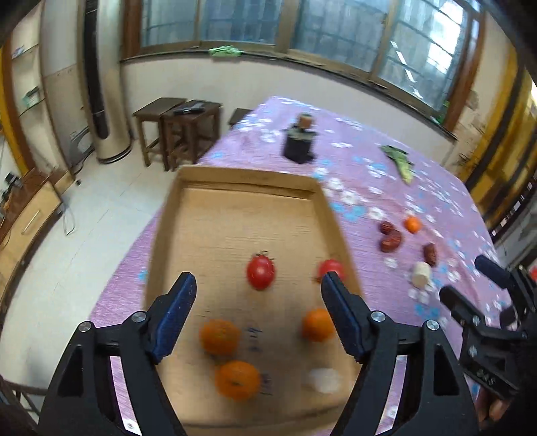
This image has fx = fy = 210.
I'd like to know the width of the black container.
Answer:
5.4 cm.
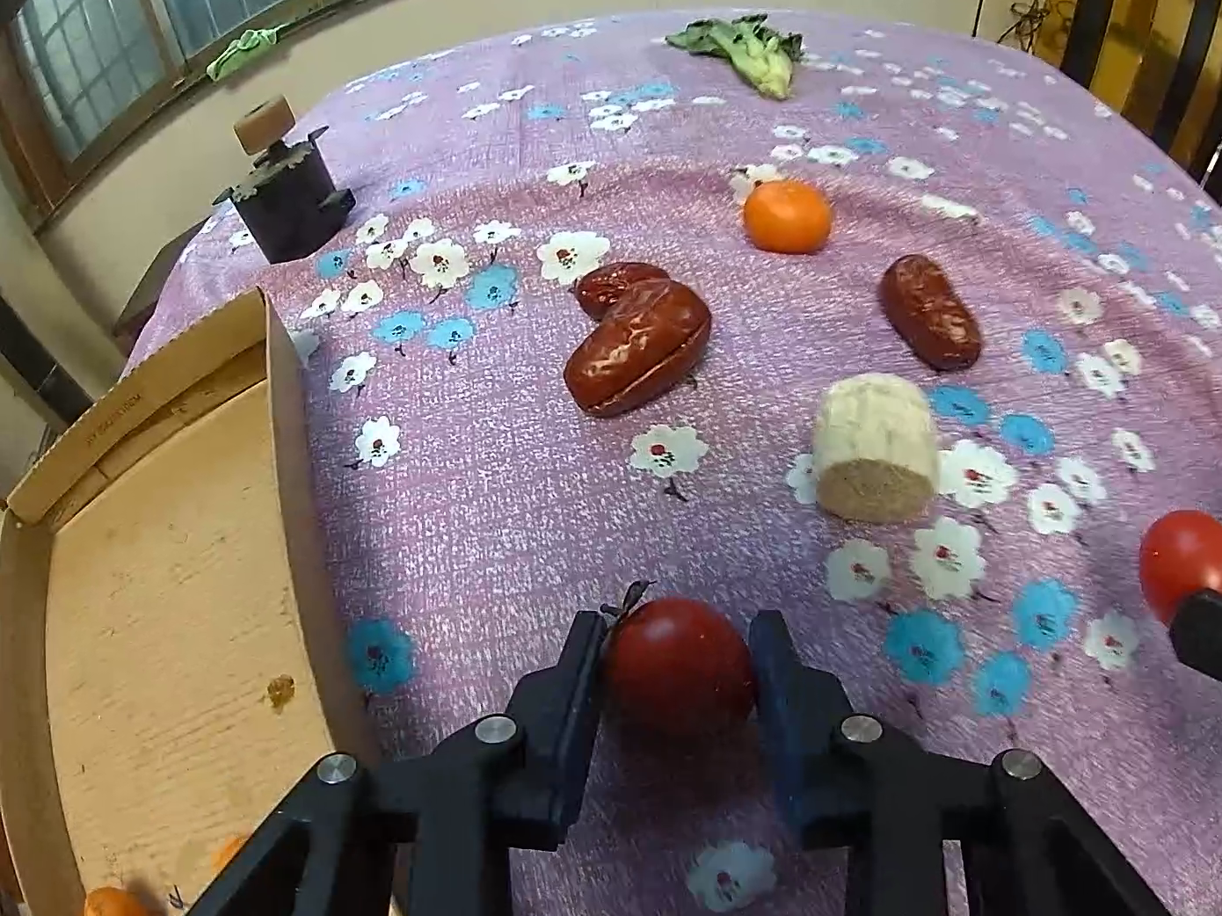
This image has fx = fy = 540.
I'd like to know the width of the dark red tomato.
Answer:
2.9 cm.
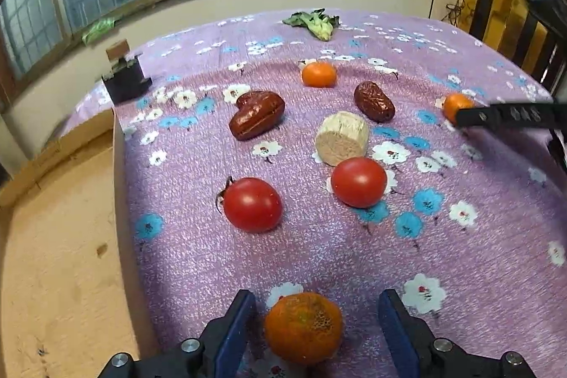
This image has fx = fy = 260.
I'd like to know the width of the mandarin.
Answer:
3.2 cm.
